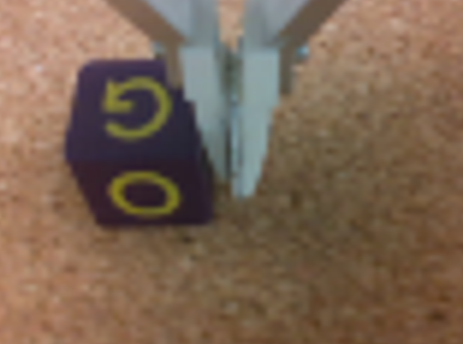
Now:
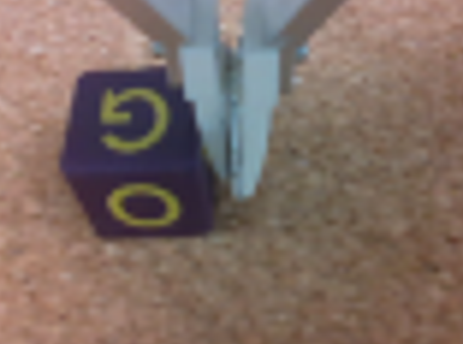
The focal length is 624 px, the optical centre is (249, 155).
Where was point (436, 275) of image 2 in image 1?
[189, 248]
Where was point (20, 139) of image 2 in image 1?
out of view
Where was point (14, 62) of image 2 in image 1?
out of view
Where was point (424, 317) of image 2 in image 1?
[168, 286]
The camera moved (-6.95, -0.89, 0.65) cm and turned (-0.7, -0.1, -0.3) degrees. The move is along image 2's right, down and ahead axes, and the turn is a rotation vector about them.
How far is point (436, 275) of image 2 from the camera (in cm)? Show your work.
Match in image 1: (189, 248)
Lens distortion: small
Corrected for the turn = (189, 248) rotated by (0.7, 0.1, 0.3) degrees = (190, 240)
Parallax in x = 190 − 436 = -246 px
Pixels from centre = 190 − 249 = -59 px
Depth = (focal length × move right − pixels from centre × move ahead) / parallax = (624 × (-6.95) − (-59) × 0.65) / (-246) = (-4336.8 − (-38.35)) / (-246) = -4298.45 / (-246) = 17.5 cm
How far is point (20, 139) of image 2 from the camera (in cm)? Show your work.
Match in image 1: out of view, so can't triangulate
Estimated depth ≈ 20.5 cm
